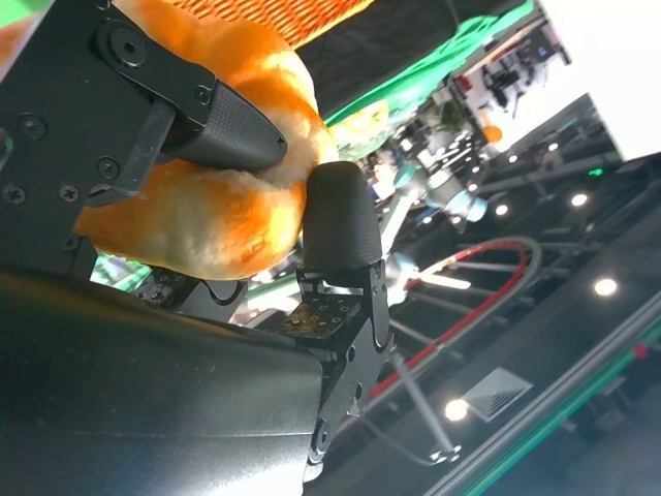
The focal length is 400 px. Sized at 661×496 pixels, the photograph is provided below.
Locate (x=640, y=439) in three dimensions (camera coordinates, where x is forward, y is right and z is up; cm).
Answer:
(222.4, 170.8, -108.0)

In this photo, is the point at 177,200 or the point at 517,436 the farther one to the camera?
the point at 517,436

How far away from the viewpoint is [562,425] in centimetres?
253.3

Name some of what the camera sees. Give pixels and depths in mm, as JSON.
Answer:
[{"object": "roll", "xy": [206, 206], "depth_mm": 91}]

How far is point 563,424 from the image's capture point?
99.72 inches

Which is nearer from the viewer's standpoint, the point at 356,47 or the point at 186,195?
the point at 186,195

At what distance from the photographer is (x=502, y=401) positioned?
306.2cm

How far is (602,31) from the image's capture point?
2210 millimetres

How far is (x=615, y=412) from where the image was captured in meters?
2.414

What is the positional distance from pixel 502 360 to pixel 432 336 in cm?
128.7

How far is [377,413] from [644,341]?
246.7cm

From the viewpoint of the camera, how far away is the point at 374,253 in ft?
0.379

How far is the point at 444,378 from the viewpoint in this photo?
4005 mm

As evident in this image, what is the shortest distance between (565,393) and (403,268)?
163.7cm

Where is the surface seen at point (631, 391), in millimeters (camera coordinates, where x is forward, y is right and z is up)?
(2454, 1830, -892)

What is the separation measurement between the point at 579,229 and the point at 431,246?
85.03 inches

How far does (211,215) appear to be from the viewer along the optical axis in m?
0.091

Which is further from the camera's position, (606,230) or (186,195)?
(606,230)
